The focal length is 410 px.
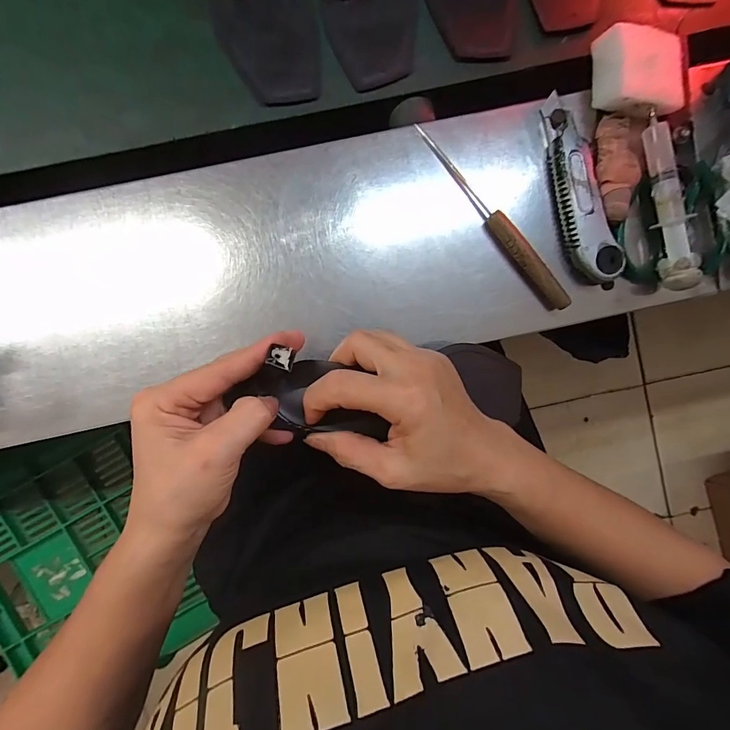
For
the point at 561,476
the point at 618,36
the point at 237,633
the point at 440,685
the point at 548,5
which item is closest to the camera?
the point at 440,685

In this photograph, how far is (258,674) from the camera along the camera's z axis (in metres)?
0.185

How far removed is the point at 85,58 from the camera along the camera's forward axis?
357 millimetres

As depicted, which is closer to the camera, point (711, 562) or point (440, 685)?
point (440, 685)

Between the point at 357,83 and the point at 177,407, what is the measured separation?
0.326 m

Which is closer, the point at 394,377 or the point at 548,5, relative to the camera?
the point at 394,377

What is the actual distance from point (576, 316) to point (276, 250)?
0.274m

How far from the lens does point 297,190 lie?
351 mm

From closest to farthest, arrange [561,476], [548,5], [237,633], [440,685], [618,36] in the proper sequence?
[440,685] < [237,633] < [561,476] < [618,36] < [548,5]

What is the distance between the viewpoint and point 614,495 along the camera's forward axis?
293mm

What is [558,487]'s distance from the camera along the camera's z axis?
0.263 meters

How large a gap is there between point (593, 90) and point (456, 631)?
0.416m

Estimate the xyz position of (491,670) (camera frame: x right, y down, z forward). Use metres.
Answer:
(0.055, 0.132, 0.176)

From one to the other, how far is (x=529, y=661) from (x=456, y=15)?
484mm

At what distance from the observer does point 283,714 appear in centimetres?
17.2

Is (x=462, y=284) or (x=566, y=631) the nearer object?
(x=566, y=631)

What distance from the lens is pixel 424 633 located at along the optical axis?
191mm

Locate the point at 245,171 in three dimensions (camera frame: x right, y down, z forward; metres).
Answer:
(-0.103, -0.167, 0.351)

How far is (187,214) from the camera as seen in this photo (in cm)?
34.8

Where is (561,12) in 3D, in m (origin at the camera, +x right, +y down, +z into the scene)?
(0.179, -0.320, 0.369)

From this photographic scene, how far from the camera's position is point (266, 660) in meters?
0.190

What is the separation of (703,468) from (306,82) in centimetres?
148.9

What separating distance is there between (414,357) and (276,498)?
0.208 metres
